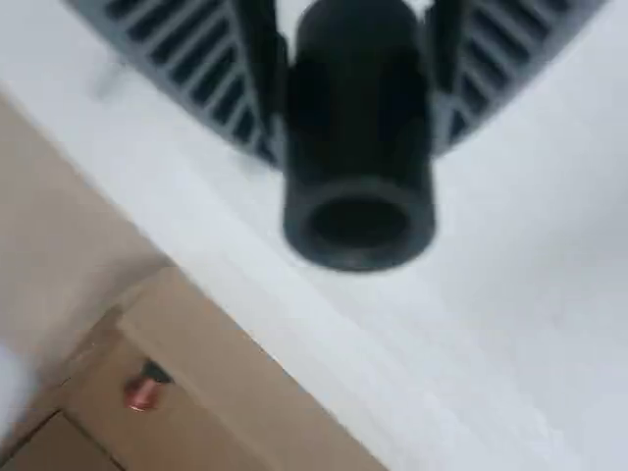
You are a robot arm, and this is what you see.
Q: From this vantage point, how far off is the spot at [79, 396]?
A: Approximately 28.7 centimeters.
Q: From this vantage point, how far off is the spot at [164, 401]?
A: Approximately 29.5 centimeters.
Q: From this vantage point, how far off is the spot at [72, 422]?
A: Approximately 27.8 centimeters.
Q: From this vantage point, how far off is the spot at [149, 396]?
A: Approximately 29.5 centimeters.
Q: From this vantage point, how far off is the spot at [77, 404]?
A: Approximately 28.4 centimeters.
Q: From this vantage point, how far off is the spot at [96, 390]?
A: Approximately 29.1 centimeters.
